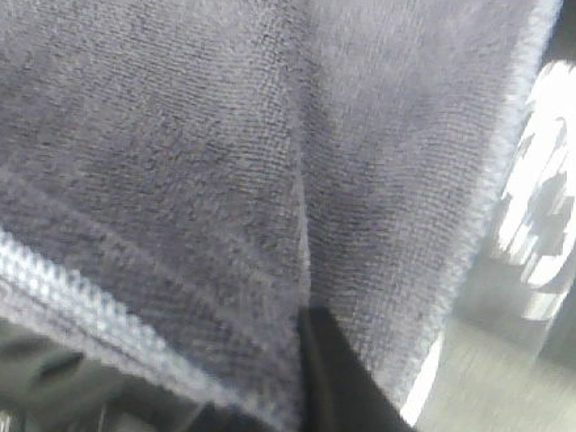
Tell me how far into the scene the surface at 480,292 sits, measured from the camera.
The surface at 480,292 sits about 24.7 centimeters away.
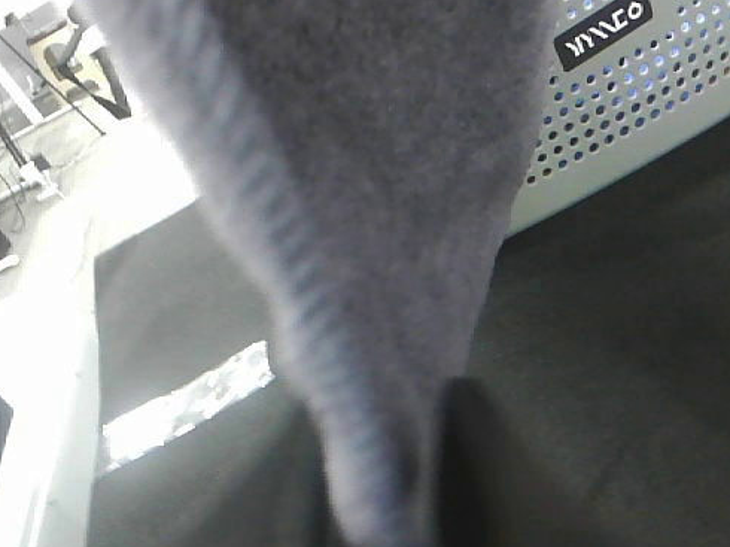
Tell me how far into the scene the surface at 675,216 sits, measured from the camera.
The surface at 675,216 sits about 36.9 centimeters away.
